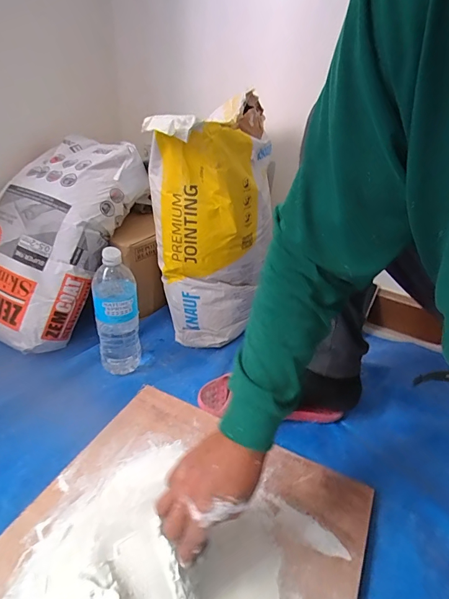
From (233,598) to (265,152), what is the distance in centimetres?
68.4

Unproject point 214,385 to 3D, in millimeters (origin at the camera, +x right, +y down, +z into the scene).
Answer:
(-19, 167, 724)

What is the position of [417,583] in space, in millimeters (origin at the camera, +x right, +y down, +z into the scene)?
(246, 362, 476)

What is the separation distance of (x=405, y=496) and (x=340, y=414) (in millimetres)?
162

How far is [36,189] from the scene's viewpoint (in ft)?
2.508

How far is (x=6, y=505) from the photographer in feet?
1.711

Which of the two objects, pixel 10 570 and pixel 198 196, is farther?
pixel 198 196

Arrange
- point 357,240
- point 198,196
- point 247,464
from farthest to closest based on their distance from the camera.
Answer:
1. point 198,196
2. point 247,464
3. point 357,240

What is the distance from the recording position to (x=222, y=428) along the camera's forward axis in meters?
0.430

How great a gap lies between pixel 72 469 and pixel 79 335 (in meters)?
0.322

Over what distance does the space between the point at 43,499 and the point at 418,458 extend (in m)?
0.588

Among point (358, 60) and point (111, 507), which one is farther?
point (111, 507)

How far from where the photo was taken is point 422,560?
1.631 ft

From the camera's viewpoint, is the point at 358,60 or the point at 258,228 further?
the point at 258,228

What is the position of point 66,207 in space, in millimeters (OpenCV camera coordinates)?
(-309, -180, 730)

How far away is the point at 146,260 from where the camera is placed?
82.9cm

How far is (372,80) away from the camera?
0.240 meters

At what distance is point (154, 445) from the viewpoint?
60.4 cm

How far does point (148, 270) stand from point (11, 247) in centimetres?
27.6

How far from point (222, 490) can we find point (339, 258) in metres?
0.273

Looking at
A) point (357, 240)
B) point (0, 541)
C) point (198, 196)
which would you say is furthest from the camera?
point (198, 196)

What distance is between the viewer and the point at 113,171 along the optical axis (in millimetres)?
772

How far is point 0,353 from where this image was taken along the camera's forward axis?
0.760 metres
